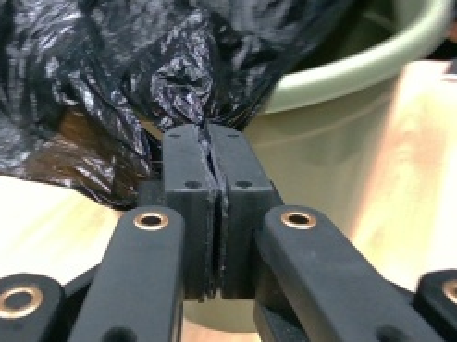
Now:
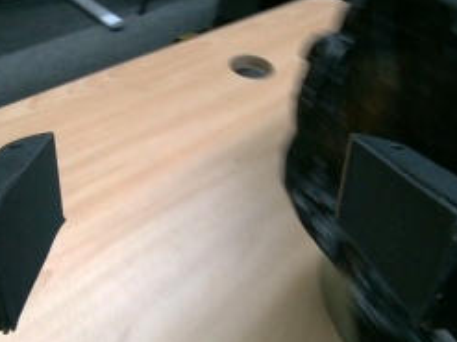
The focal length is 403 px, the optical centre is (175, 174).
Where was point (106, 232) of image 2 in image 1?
out of view
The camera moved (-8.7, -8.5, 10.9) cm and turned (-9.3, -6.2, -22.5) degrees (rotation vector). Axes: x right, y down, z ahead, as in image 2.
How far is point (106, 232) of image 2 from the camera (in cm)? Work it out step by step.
In image 1: out of view, so can't triangulate
Depth ≈ 28.6 cm
